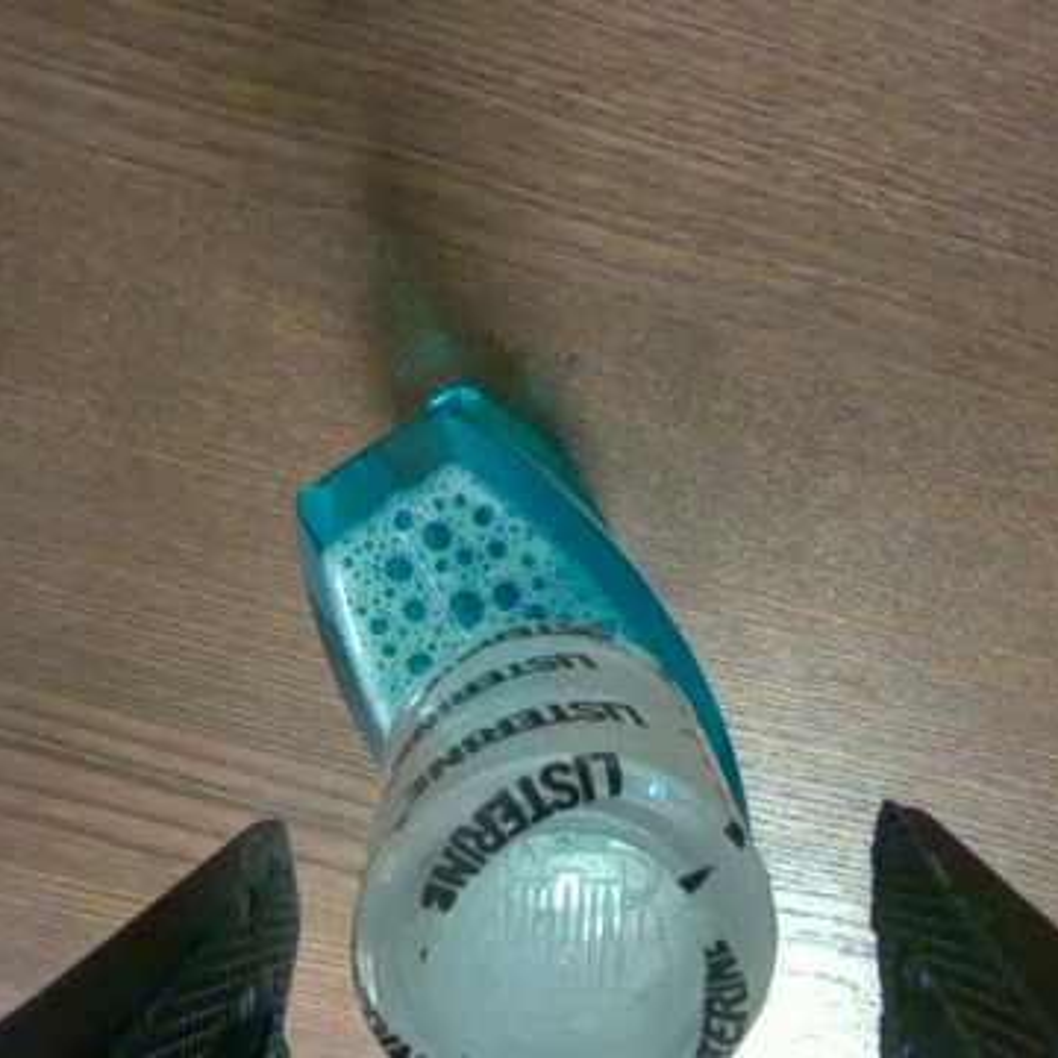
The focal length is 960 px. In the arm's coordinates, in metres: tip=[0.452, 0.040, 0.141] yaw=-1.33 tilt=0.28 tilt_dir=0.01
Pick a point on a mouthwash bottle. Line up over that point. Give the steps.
Mouthwash bottle: at (495, 636)
Spot straight below the gripper: (545, 876)
Offset right in the picture ~ -0.005 m
Offset up in the picture ~ 0.025 m
Picture right, in the arm's axes = (cos(yaw), sin(yaw)) = (cos(-1.33), sin(-1.33)) = (0.238, -0.971)
Picture up, in the arm's axes = (-sin(yaw), cos(yaw)) = (0.971, 0.238)
Move = offset right * picture right + offset up * picture up = -0.005 * (0.238, -0.971) + 0.025 * (0.971, 0.238) = (0.023, 0.011) m
New position = tip + move = (0.452, 0.040) + (0.023, 0.011) = (0.475, 0.051) m
Distance to move = sqrt(0.023**2 + 0.011**2) = 0.025 m
Lined up already (within 0.02 m)? 0.025 >= 0.02, so no
